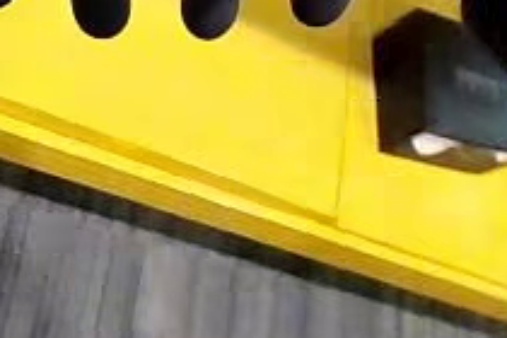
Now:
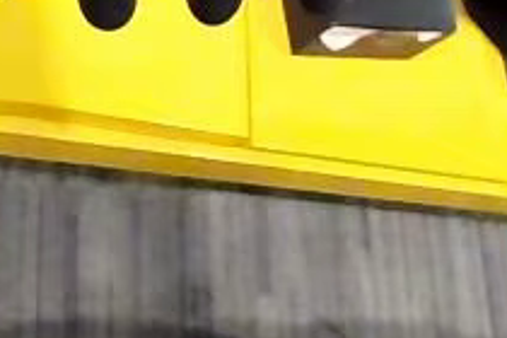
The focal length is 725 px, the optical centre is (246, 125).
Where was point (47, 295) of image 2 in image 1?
[103, 337]
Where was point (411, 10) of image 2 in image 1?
[491, 130]
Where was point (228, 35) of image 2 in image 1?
[326, 120]
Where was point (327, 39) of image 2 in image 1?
[417, 144]
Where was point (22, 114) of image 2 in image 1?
[145, 160]
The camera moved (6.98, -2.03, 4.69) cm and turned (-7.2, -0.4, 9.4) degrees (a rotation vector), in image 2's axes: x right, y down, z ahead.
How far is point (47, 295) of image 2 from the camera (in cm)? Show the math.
Match in image 1: (103, 337)
Lens distortion: small
With the camera's turn undone = (103, 337) rotated by (7.2, 0.4, -9.4) degrees = (140, 261)
Shift in x = 140 − 47 = 93 px
Pixels from centre = 140 − 246 = -106 px
Depth = (focal length × move right − pixels from centre × move ahead) / shift = (725 × 6.98 − (-106) × 4.69) / 93 = (5060.5 − (-497.14)) / 93 = 5557.64 / 93 = 59.8 cm
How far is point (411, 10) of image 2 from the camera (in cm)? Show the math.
Match in image 1: (491, 130)
Lens distortion: small
With the camera's turn undone = (491, 130) rotated by (7.2, 0.4, -9.4) degrees = (489, -2)
Shift in x = 489 − 411 = 78 px
Pixels from centre = 489 − 246 = 243 px
Depth = (focal length × move right − pixels from centre × move ahead) / shift = (725 × 6.98 − 243 × 4.69) / 78 = (5060.5 − 1139.67) / 78 = 3920.83 / 78 = 50.3 cm
